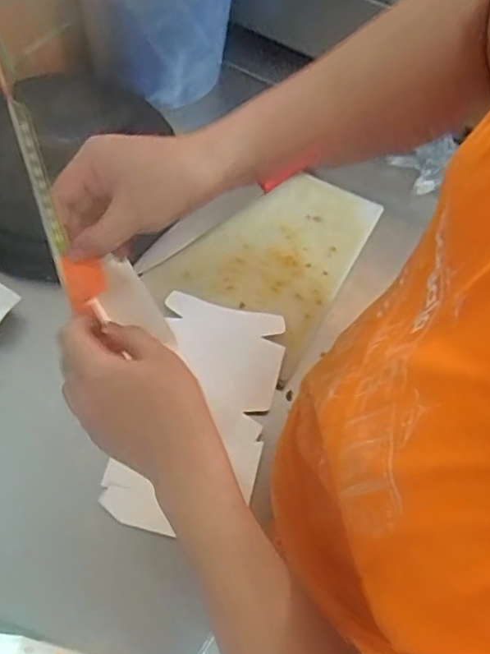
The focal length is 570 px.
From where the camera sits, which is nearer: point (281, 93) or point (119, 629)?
point (281, 93)

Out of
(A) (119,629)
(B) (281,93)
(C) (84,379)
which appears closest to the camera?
(C) (84,379)

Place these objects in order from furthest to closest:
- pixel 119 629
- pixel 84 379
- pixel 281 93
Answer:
pixel 119 629
pixel 281 93
pixel 84 379

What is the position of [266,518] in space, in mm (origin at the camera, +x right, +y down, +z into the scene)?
(24, 224, 636)

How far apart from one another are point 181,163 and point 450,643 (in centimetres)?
37.3

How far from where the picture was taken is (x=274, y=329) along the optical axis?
791 mm

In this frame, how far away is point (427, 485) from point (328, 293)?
60.4cm

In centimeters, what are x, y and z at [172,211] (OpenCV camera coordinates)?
(-5.9, -8.4, 47.2)

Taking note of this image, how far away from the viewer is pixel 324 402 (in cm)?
41.7

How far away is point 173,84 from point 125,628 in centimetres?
83.4

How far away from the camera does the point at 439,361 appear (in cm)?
27.8

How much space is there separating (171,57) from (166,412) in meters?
0.717

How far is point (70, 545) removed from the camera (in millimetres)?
739

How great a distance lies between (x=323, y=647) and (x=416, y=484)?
0.513ft

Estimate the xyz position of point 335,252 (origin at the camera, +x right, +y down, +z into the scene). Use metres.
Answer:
(0.121, -0.091, 0.864)

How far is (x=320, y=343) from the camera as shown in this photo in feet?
2.601

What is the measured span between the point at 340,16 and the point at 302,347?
1.983 ft

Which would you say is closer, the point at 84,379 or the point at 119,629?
the point at 84,379

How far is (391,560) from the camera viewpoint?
255mm

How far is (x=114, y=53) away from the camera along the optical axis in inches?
39.50

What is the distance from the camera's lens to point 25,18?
3.018 ft

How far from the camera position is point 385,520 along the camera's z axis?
27.0 cm
